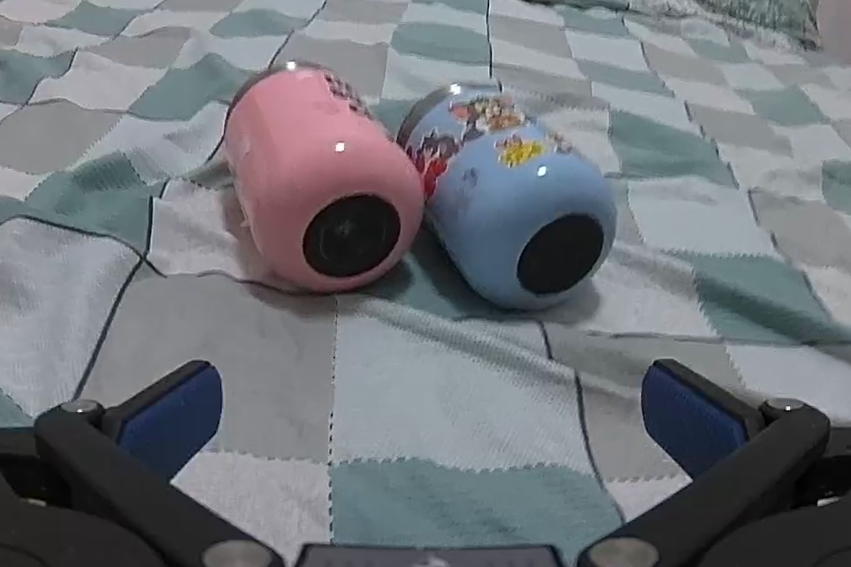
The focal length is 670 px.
### If the arm swaps the places of the blue cartoon cup seen at (512, 215) and the pink cup seen at (321, 188), which way does the blue cartoon cup seen at (512, 215) travel in the image, right or left?
Left.

### To guard the blue cartoon cup seen at (512, 215) against a sideways collision with the pink cup seen at (321, 188), on which side of the blue cartoon cup seen at (512, 215) should a bumper go, left or right?
Left.

